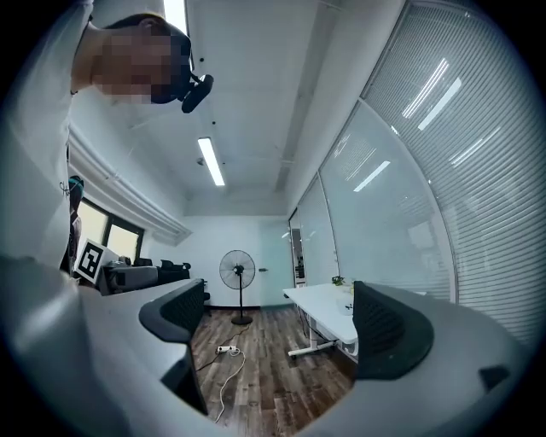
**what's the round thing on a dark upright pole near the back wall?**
a standing fan

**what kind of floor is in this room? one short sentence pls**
The floor is brown wood-look planks.

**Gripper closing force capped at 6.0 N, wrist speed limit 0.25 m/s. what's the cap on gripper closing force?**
6.0 N

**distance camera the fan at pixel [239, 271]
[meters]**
About 2.39 m.

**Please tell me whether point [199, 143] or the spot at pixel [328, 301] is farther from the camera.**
Point [199, 143].

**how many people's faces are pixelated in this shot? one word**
One

